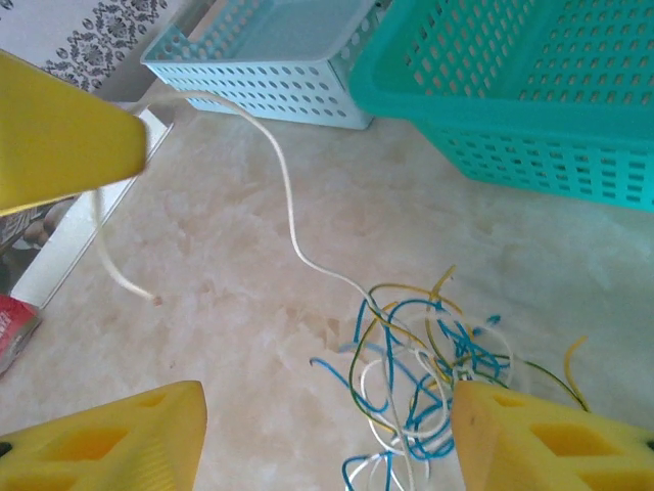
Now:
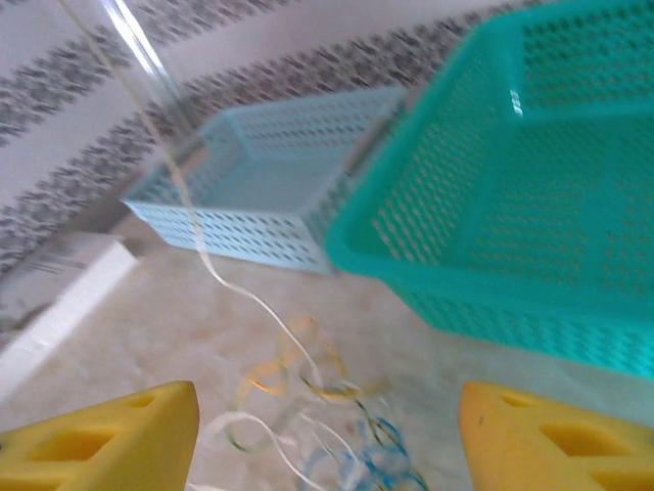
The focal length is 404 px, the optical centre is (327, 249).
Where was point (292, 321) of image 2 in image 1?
[324, 179]
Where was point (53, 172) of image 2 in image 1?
[71, 37]
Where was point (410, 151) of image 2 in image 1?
out of view
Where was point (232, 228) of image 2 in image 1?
[256, 83]
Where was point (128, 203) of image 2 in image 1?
[149, 64]
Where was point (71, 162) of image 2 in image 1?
[86, 24]
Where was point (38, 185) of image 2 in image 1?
[59, 53]
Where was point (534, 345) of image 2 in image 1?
[580, 189]
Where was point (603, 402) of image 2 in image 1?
[648, 246]
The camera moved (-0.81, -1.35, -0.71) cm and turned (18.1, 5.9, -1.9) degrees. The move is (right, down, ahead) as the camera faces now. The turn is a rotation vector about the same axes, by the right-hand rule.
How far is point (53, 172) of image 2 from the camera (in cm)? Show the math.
In image 1: (71, 37)
Lens distortion: small
Corrected for the turn = (71, 37) rotated by (-18.1, -5.9, 1.9) degrees = (47, 164)
Parallax in y = 164 - 172 = -8 px, too small to triangulate
Depth ≈ 61.3 cm
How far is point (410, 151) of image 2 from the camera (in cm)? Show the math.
In image 1: out of view, so can't triangulate
Depth ≈ 29.7 cm
